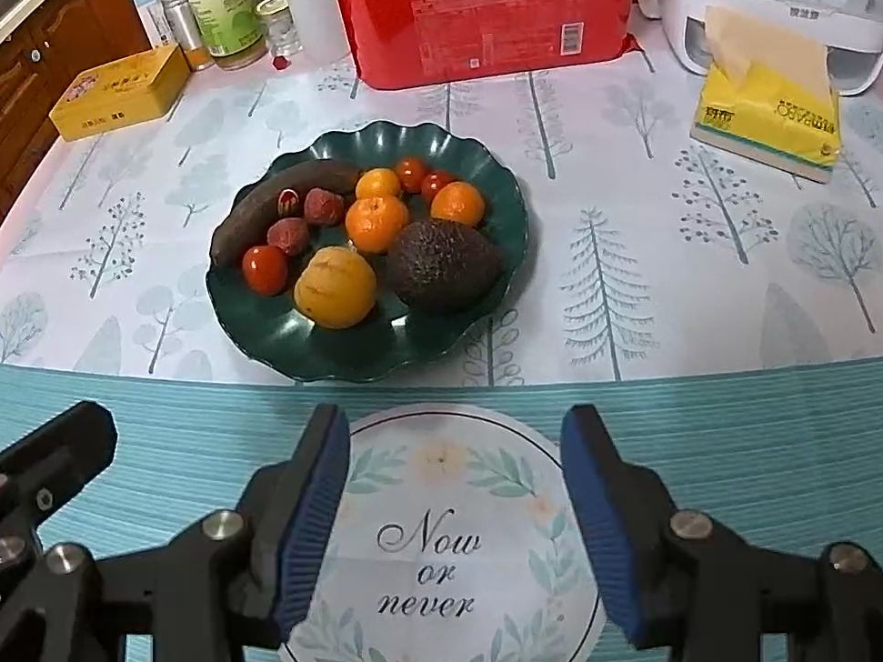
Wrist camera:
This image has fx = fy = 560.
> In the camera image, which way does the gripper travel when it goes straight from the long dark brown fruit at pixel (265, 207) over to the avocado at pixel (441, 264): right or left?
Right.
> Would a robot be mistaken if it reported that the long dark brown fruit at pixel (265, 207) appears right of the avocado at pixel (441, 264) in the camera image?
Yes.
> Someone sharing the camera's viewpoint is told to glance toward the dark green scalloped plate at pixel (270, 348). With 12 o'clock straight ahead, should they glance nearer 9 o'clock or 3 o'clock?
9 o'clock.
